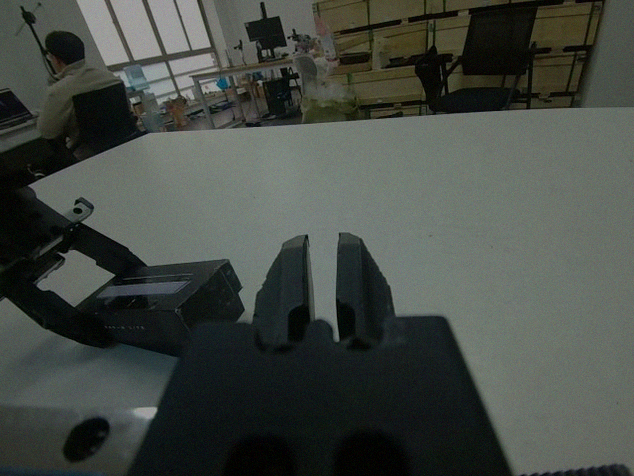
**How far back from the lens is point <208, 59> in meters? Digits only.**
4.42

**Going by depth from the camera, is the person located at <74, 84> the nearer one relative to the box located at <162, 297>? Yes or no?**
No.

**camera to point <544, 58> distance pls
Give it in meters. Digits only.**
2.01

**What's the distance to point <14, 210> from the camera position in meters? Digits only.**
0.19

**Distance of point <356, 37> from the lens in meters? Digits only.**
2.72

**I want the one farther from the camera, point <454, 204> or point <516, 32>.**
point <516, 32>

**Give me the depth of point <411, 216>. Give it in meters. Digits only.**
0.30

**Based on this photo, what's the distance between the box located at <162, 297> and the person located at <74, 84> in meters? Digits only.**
2.22

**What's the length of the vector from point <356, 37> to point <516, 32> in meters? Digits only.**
1.44

